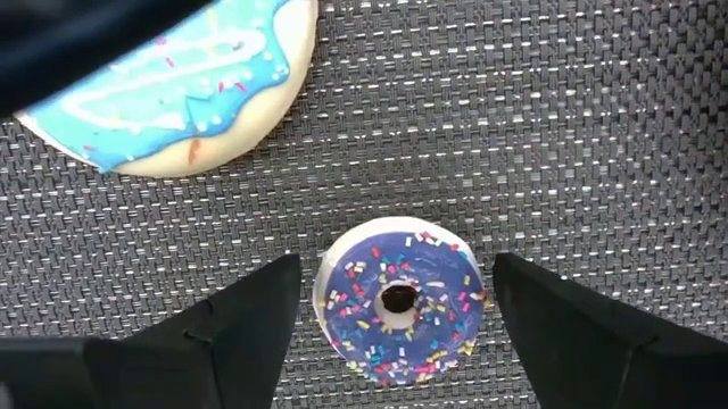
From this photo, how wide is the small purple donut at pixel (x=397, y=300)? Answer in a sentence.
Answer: The small purple donut at pixel (x=397, y=300) is roughly 0.045 m across.
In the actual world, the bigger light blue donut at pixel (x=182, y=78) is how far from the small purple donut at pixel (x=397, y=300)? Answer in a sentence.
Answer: From the bigger light blue donut at pixel (x=182, y=78) to the small purple donut at pixel (x=397, y=300) it is 0.076 m.
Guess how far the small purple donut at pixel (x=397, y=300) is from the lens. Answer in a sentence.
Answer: The small purple donut at pixel (x=397, y=300) lies at roughly 0.103 m from the camera.
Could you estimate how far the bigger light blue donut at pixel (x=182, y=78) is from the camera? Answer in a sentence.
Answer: The distance between the camera and the bigger light blue donut at pixel (x=182, y=78) comes out to 0.078 m.
